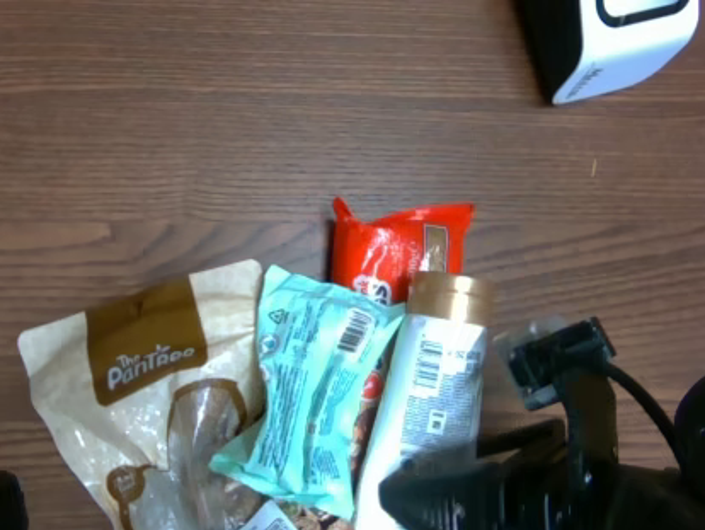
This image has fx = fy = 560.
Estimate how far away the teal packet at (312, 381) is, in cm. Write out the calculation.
Physical size ≈ 12.5 cm
Edges: (278, 498), (341, 286)
Size in the image = √((341 − 278)² + (498 − 286)²) = 221 px
Distance = focal length × physical size ÷ size in the image = 560 × 12.5 ÷ 221 = 31.7 cm
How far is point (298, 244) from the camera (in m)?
0.369
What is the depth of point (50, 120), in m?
0.350
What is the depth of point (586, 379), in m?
0.254
